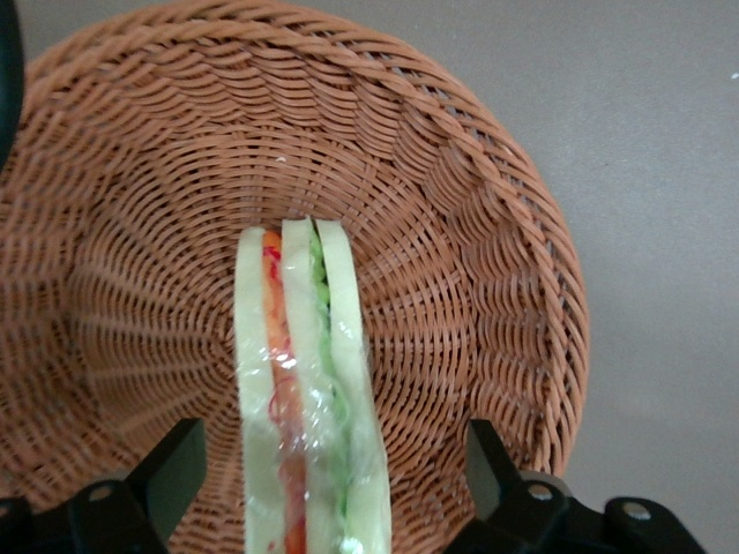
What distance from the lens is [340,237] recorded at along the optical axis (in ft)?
0.65

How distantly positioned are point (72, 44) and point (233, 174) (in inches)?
3.01

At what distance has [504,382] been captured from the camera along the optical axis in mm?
211

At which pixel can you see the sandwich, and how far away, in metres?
(306, 394), 0.173 metres

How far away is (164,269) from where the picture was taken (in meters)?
0.23

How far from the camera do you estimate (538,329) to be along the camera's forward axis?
18.6cm

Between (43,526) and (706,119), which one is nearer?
(43,526)

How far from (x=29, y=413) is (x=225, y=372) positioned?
0.333 feet

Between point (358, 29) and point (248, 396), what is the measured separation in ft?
0.47

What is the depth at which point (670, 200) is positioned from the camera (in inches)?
8.58

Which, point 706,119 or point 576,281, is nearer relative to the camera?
point 576,281

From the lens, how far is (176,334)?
9.26 inches

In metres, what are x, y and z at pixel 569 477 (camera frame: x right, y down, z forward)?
(0.112, 0.110, 0.253)

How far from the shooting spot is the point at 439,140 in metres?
0.17

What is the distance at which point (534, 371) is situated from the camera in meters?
0.19

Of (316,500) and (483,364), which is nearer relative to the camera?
(316,500)

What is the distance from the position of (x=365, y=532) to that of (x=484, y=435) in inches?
2.88

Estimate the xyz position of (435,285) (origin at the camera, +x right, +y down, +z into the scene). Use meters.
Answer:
(0.031, 0.001, 0.217)
